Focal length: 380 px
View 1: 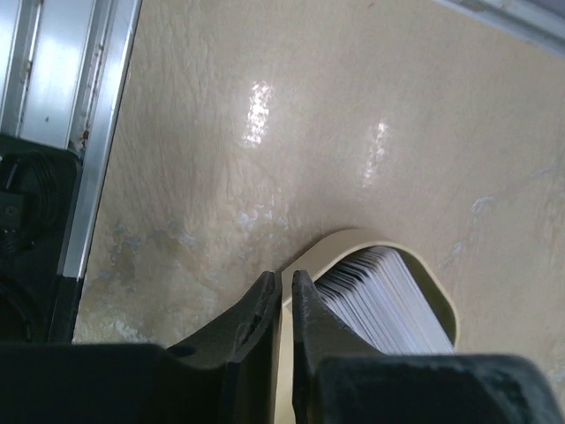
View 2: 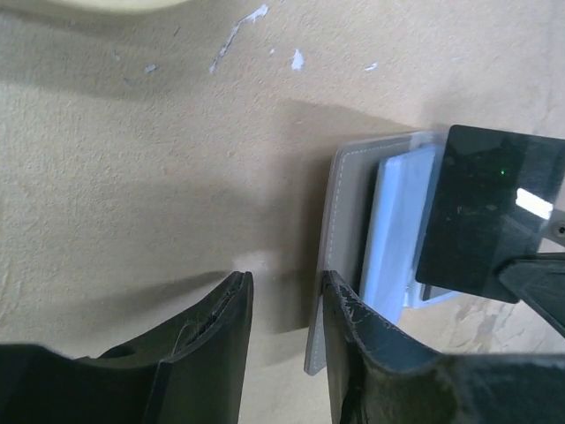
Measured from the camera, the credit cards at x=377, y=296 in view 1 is 18 cm away.
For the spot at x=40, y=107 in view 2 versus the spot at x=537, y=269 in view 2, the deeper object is the spot at x=537, y=269 in view 2.
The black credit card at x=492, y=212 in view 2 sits 18 cm from the camera.
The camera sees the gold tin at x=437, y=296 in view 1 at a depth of 22 cm.
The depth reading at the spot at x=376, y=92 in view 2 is 17 cm.
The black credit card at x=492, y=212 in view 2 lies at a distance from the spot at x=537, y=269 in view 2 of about 3 cm.
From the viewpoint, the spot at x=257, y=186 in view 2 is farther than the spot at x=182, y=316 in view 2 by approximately 6 cm.
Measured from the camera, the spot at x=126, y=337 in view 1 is 22 cm away.
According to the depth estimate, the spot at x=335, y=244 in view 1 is 22 cm from the camera.
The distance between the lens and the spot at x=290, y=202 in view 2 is 16 cm.
